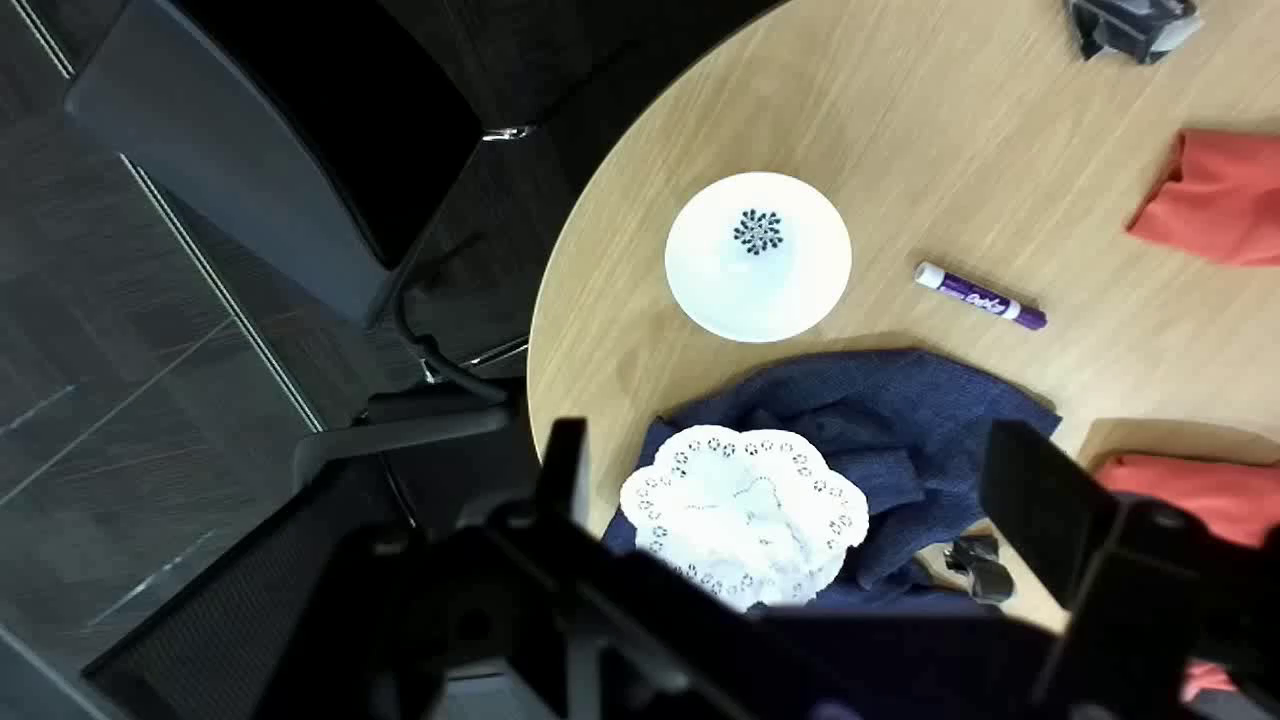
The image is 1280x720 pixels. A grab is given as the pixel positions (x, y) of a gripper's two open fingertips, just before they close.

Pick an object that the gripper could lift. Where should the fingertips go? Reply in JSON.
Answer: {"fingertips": [[660, 266], [762, 251]]}

